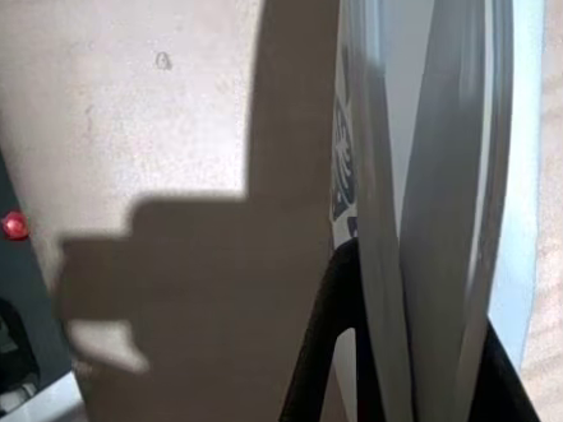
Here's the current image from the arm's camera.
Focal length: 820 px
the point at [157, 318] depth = 247 millimeters.
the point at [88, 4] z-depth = 248 millimeters.
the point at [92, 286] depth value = 250 millimeters.
